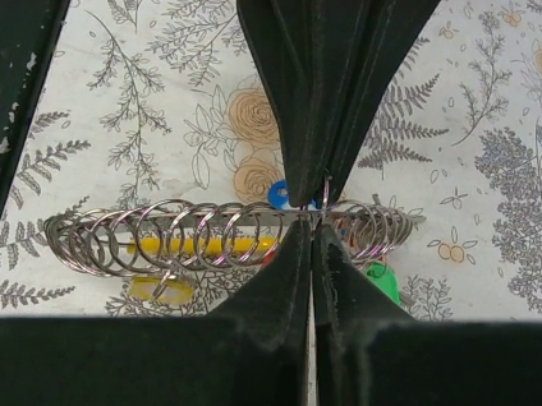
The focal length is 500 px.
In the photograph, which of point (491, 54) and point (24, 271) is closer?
point (24, 271)

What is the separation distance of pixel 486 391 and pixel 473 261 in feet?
0.869

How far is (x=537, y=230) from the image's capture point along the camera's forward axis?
29.2 centimetres

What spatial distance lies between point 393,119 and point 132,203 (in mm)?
158

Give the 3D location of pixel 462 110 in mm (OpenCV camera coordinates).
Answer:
(125, -60, 314)

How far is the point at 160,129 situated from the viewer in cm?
26.4

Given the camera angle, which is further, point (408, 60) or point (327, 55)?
point (408, 60)

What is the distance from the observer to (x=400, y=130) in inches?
11.71

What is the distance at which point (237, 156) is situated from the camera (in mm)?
267

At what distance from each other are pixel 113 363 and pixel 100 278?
21.0 centimetres

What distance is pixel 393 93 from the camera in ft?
1.005

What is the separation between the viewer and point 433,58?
0.325 m

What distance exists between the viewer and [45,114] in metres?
0.254

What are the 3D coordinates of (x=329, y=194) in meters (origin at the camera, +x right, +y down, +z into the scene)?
(0.018, -0.003, 0.155)

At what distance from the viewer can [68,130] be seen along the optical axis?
0.832 feet

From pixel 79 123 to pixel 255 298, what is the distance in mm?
197

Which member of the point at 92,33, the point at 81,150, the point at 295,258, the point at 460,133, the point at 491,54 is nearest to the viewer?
the point at 295,258

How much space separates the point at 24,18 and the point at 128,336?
285 mm

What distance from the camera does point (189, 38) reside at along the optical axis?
288 millimetres

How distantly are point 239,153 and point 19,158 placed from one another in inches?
4.11

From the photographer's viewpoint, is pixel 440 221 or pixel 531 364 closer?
pixel 531 364

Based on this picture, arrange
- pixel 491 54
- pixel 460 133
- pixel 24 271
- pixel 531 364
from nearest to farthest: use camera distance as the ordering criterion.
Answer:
pixel 531 364 → pixel 24 271 → pixel 460 133 → pixel 491 54

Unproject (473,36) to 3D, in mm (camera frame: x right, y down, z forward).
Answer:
(146, -120, 342)
